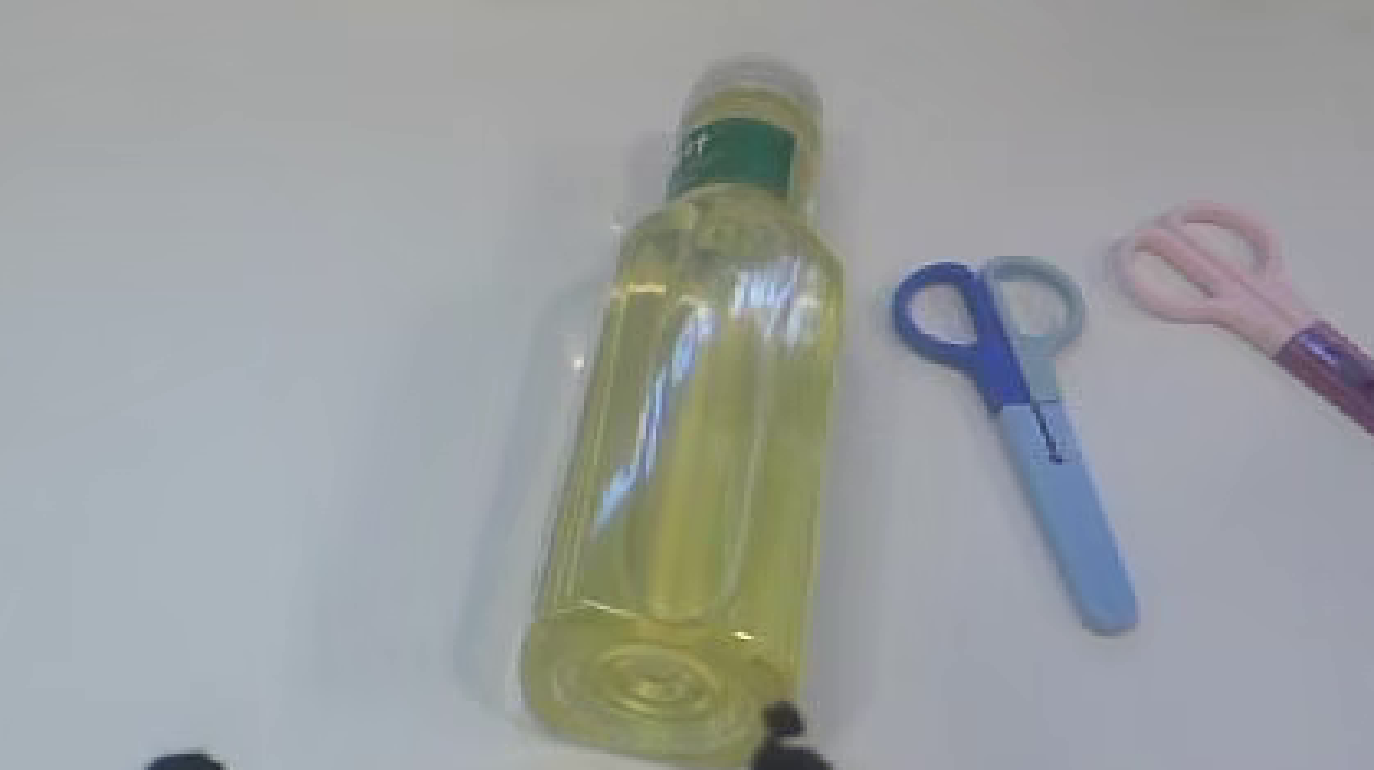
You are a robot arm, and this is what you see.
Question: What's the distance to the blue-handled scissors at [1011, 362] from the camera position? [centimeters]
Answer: The camera is 45.1 centimetres from the blue-handled scissors at [1011, 362].

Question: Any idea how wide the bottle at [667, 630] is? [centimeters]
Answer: About 5.8 centimetres, judging by the image.

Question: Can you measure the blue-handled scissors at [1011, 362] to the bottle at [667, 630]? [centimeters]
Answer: Around 16.5 centimetres, point to point.

